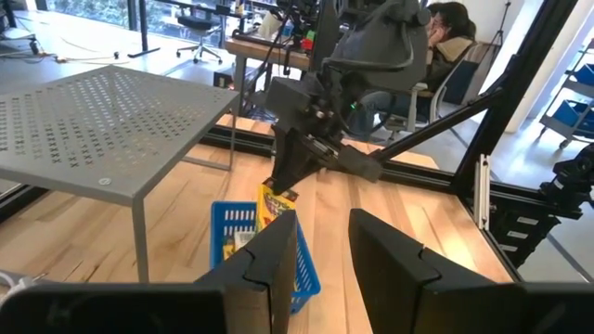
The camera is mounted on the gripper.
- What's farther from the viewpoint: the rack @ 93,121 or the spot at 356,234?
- the rack @ 93,121
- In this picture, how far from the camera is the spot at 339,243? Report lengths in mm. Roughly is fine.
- about 466 mm
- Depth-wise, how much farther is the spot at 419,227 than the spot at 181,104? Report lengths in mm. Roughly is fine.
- about 118 mm
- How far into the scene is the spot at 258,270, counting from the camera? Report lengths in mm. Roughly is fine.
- about 62 mm
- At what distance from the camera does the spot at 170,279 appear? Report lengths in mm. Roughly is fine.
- about 357 mm
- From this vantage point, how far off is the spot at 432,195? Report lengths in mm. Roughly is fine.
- about 649 mm
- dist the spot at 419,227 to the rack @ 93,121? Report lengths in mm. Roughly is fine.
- about 517 mm
